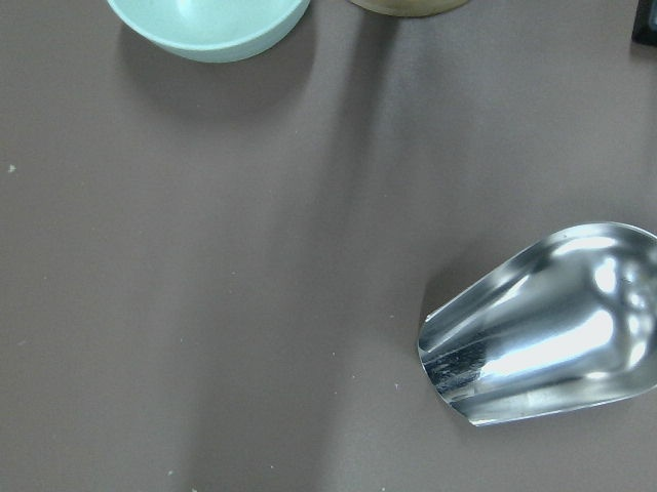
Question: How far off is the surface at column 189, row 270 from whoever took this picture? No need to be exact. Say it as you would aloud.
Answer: thirty-one centimetres

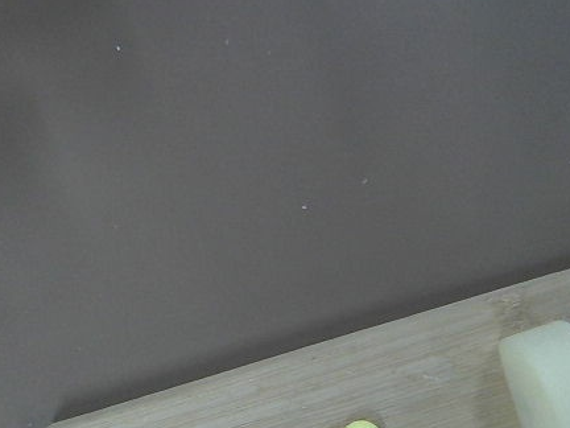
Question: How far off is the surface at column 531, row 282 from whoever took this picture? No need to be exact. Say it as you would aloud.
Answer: thirty-three centimetres

